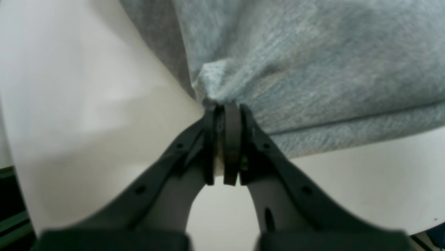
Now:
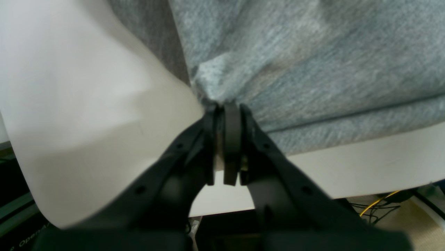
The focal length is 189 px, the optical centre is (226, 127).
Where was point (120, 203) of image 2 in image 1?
on the gripper
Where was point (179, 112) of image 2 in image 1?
hidden
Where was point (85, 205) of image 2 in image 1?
hidden
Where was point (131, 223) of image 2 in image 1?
on the gripper
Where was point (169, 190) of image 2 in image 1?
on the gripper
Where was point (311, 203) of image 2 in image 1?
on the gripper
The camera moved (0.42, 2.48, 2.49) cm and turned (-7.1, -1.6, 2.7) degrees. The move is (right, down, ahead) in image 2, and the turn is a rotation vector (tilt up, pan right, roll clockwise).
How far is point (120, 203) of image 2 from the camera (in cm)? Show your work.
Same point in image 1: it moves with the camera, so can't triangulate
Estimated depth: about 5.7 cm
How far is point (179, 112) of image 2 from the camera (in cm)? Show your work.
Same point in image 1: hidden, so can't triangulate
Estimated depth: about 19.2 cm
